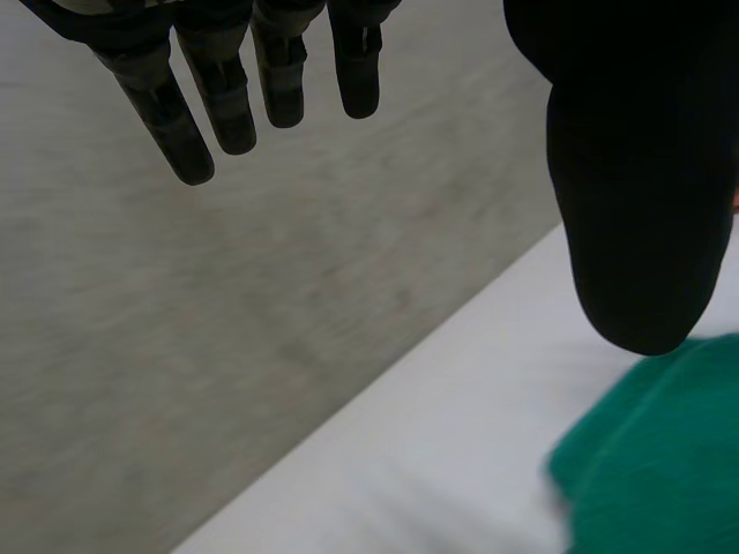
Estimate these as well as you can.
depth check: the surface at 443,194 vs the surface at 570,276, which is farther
surface at 443,194
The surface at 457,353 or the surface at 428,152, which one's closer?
surface at 457,353
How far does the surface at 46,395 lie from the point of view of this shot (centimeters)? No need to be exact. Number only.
50
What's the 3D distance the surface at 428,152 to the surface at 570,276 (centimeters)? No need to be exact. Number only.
30
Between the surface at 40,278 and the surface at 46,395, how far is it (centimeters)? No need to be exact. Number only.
13
